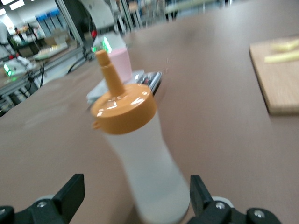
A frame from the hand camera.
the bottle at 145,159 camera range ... 6.3 inches
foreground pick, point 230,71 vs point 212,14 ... Point 230,71
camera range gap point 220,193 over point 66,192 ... 4.0 inches
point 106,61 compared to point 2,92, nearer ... Point 106,61
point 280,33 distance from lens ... 23.3 inches
